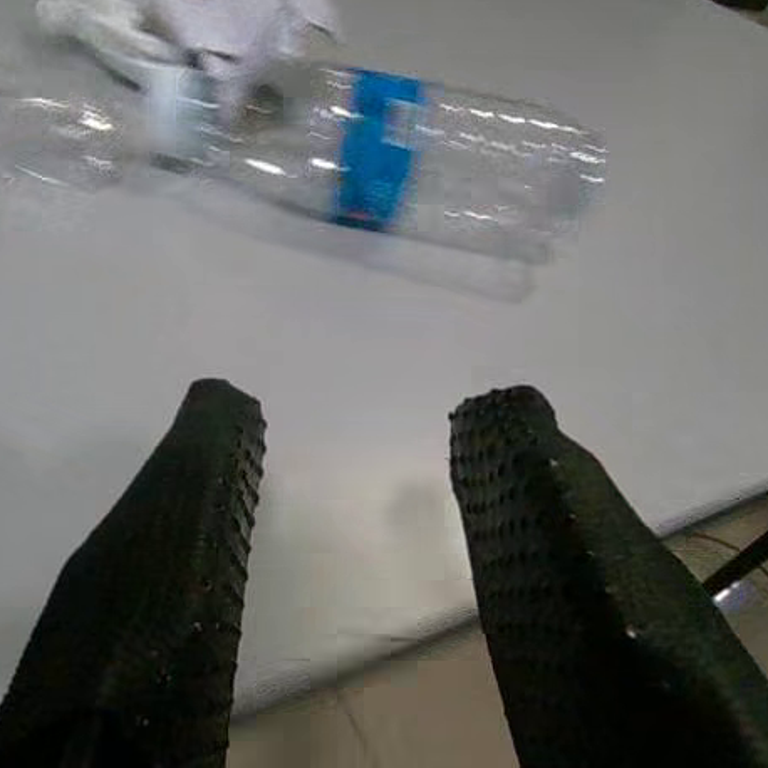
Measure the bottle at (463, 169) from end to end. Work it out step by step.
Real size ≈ 12.3 cm
Edge pixels: (238, 121), (587, 196)
Size in pixels = √((587 − 238)² + (196 − 121)²) = 357 px
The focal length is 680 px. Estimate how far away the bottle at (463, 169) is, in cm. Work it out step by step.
Depth = focal length × real size / size in pixels = 680 × 12.3 / 357 = 23.4 cm
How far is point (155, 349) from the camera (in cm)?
17.8
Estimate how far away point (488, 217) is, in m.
0.238
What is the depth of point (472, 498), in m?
0.099
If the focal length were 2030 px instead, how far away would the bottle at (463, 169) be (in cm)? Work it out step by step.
Depth = focal length × real size / size in pixels = 2030 × 12.3 / 357 = 69.9 cm
